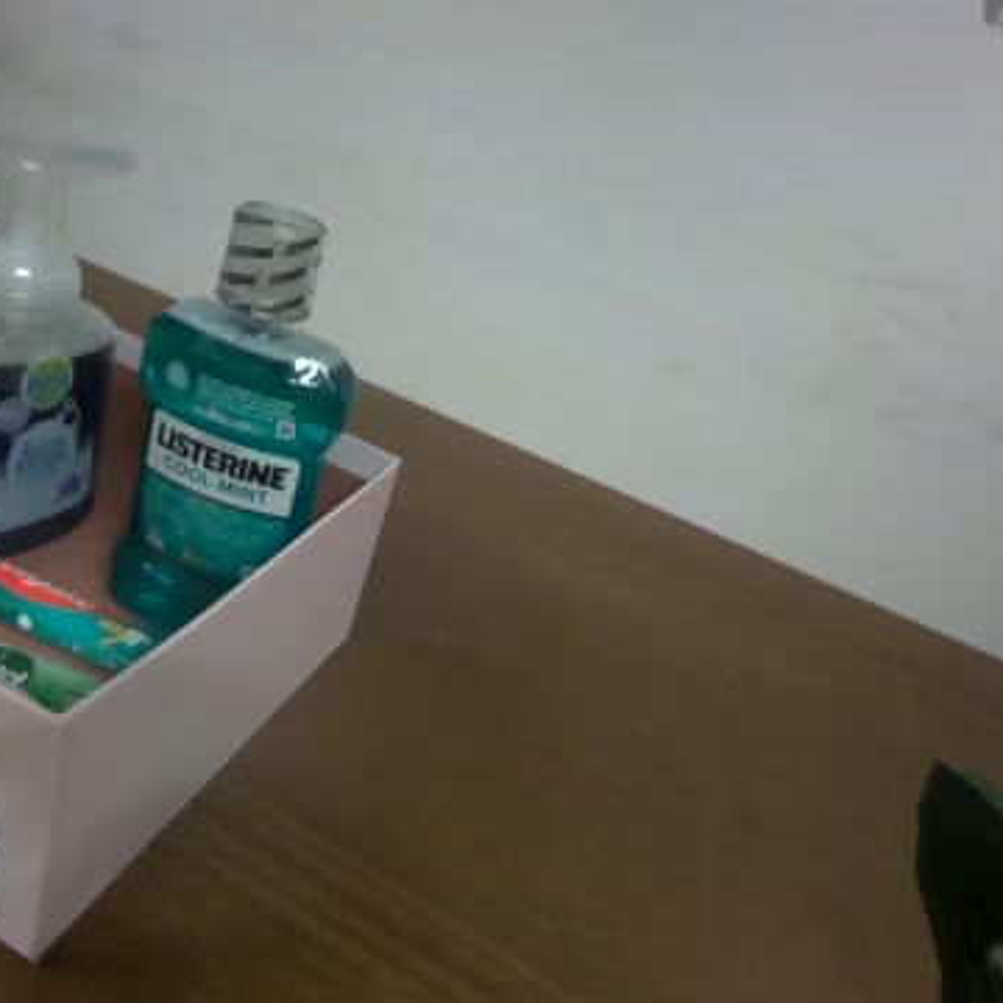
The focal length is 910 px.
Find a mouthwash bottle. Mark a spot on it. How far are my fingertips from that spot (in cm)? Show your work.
Where the fingertips would meet: pixel (419, 830), depth ≈ 9.5 cm
Mouthwash bottle: pixel (246, 380), depth ≈ 31.0 cm
Ahead = object depth - fingertip depth = 31.0 - 9.5 = 21.5 cm
Right of the fingertips ≈ -5.9 cm
Down from the fingertips ≈ -7.5 cm
Distance = sqrt(ahead^2 + right^2 + down^2) = sqrt(21.5^2 + (-5.9)^2 + (-7.5)^2) = 23.5 cm
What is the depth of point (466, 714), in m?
0.385
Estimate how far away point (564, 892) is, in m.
0.316
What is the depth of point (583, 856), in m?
0.333
